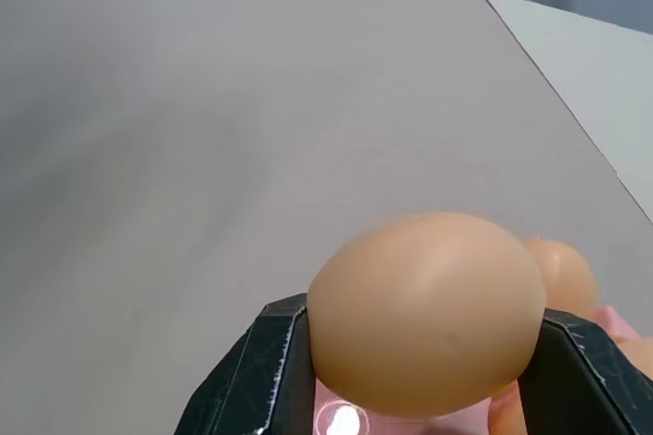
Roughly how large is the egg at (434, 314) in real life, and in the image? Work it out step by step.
Actual size ≈ 4.3 cm
Opposite edges: (310, 327), (543, 303)
Apparent size = √((543 - 310)² + (327 - 303)²) = 234 px
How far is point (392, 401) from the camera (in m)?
0.083
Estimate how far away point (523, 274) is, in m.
0.087
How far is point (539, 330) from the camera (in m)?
0.086
